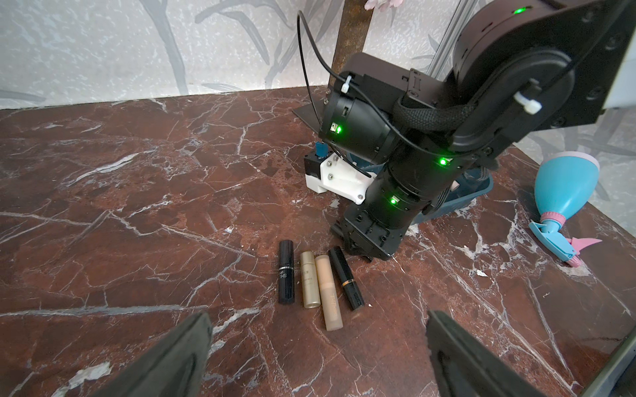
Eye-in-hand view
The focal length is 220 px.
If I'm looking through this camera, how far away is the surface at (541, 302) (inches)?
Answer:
13.1
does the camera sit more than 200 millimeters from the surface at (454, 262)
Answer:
yes
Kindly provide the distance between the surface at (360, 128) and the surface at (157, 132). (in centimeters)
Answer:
42.3
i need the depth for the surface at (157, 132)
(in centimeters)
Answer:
42.2
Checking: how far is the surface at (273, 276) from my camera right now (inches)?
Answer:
11.7
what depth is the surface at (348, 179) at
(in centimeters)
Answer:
27.0
